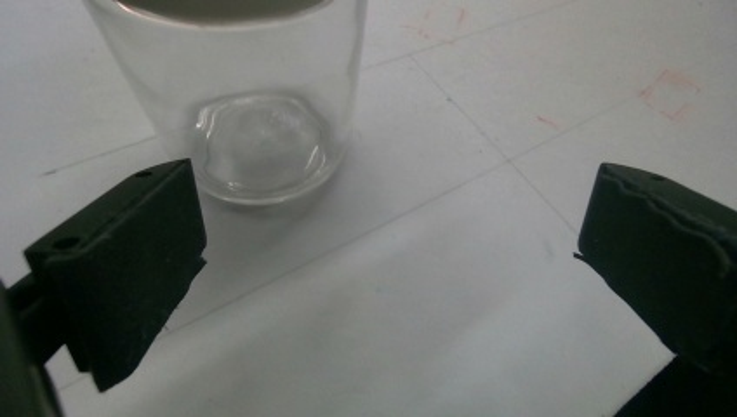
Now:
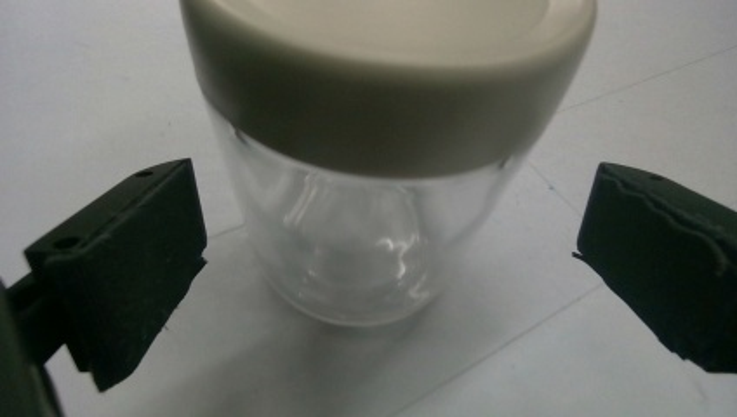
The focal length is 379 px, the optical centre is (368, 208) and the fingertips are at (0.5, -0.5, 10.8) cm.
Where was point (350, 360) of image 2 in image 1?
[263, 230]
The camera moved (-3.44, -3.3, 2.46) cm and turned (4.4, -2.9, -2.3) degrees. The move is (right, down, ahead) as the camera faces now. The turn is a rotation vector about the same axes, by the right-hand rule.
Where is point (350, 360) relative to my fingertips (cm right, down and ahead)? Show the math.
Same point in image 1: (263, 230)
Lens distortion: small
With the camera's turn undone = (263, 230) rotated by (-4.4, 2.9, 2.3) degrees = (281, 255)
Shift in y = 255 − 360 = -105 px
Pixels from centre = 255 − 208 = 47 px
Depth = (focal length × move down − pixels from centre × move ahead) ÷ shift = (379 × (-3.3) − 47 × 2.46) ÷ (-105) = (-1250.7 − 115.62) ÷ (-105) = -1366.32 ÷ (-105) = 13.0 cm
Right of the camera = (x − centre x) × depth ÷ focal length = (350 − 368) × 13.0 ÷ 379 = -0.6 cm
Down from the camera = (y − centre y) × depth ÷ focal length = (360 − 208) × 13.0 ÷ 379 = 5.2 cm
From the fingertips = (right, down, depth) − fingertips = (-0.6, 5.2, 13.0) − (0.5, -0.5, 10.8) = (-1.1, 5.7, 2.2) cm
Would the fingertips close on that exact spot? no
